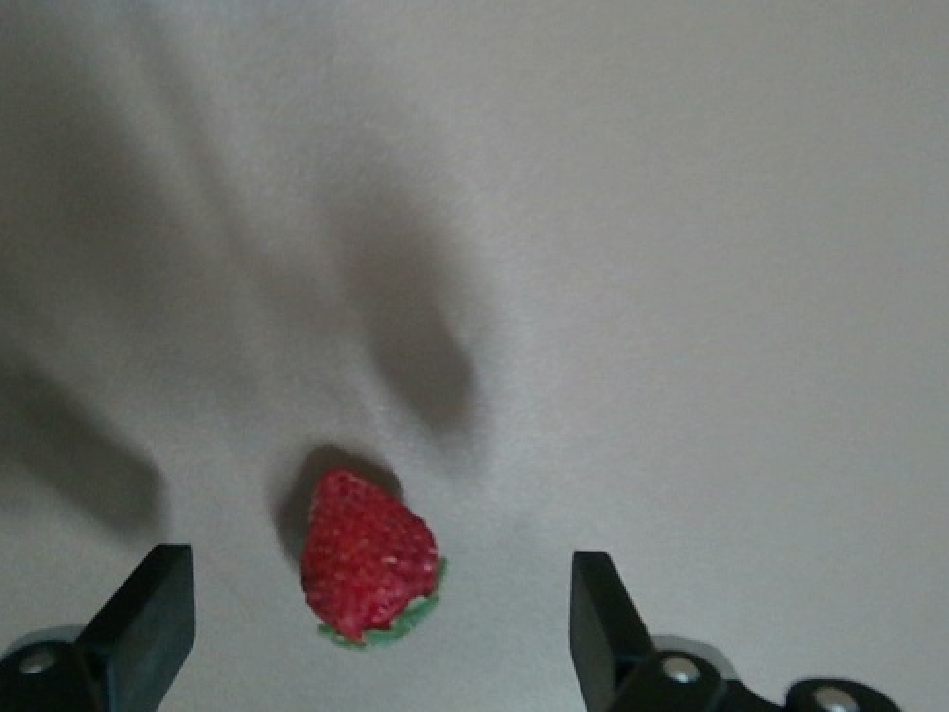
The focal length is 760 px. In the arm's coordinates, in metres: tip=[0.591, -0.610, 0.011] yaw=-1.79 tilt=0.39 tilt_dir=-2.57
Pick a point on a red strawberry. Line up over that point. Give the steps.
Red strawberry: at (370, 553)
Going straight down, the gripper lands at: (382, 602)
Error right in the image ≈ -0.003 m
Error up in the image ≈ 0.018 m
Image right, in the arm's axes = (cos(yaw), sin(yaw)) = (cos(-1.79), sin(-1.79)) = (-0.217, -0.976)
Image up, in the arm's axes = (-sin(yaw), cos(yaw)) = (0.976, -0.217)
Move = error right × image right + error up × image up = -0.003 × (-0.217, -0.976) + 0.018 × (0.976, -0.217) = (0.018, -0.001) m
Goal = tip + move = (0.591, -0.610) + (0.018, -0.001) = (0.609, -0.611) m
Distance to move = √(0.018² + (-0.001)²) = 0.018 m
Lined up already (within 0.02 m)? 0.018 < 0.02, so yes
